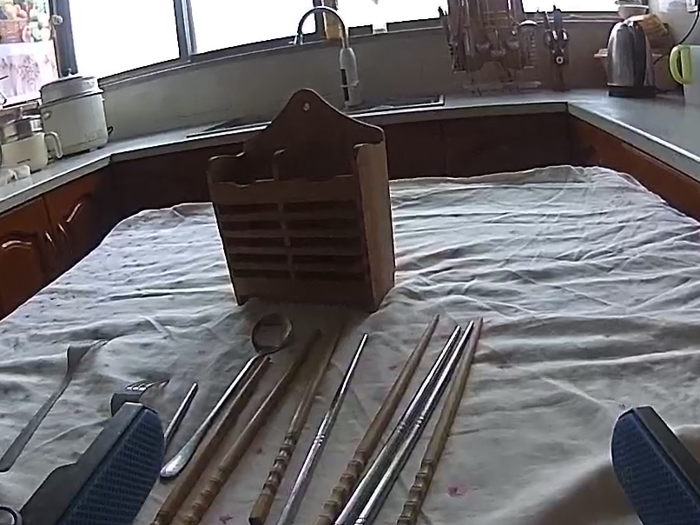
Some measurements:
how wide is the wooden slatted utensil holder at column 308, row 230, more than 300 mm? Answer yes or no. No.
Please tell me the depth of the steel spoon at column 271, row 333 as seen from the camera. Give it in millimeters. 416 mm.
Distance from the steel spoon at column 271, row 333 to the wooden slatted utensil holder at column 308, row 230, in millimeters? 91 mm.
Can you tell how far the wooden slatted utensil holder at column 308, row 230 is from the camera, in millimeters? 444 mm.
